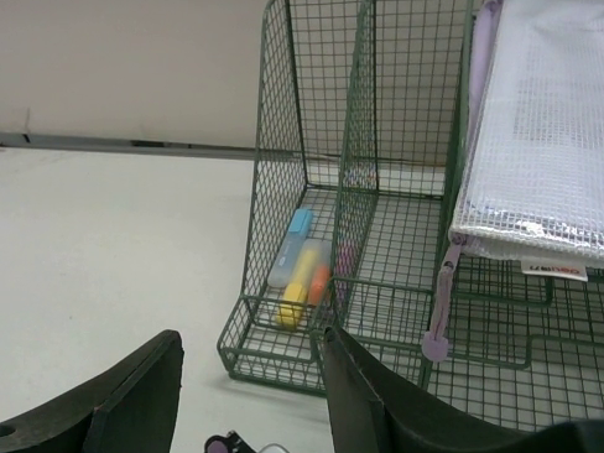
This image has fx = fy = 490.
Query: Current distance from fingertips to the yellow marker at (290, 313), in cm?
Result: About 32.8 centimetres
